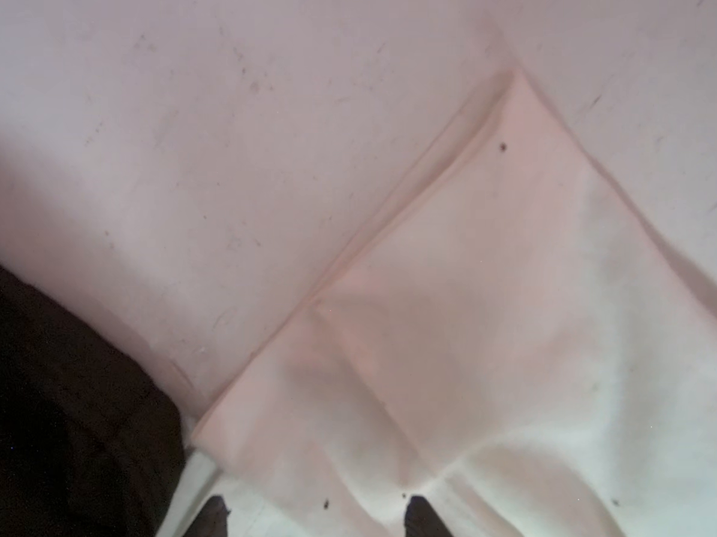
I want to know how far the surface at x=510, y=404 is from the camera.
11.5 cm
I want to know how far the surface at x=107, y=355 is from the camera.
9.1 cm
I want to know how far the surface at x=422, y=288 is from the camera.
10.8 cm
I want to know how far the surface at x=66, y=73 is from the camera.
8.7 cm
I want to know how far the surface at x=556, y=6 is from the camera.
10.3 cm
I want to know how far the surface at x=196, y=273 is from the camera.
9.8 cm
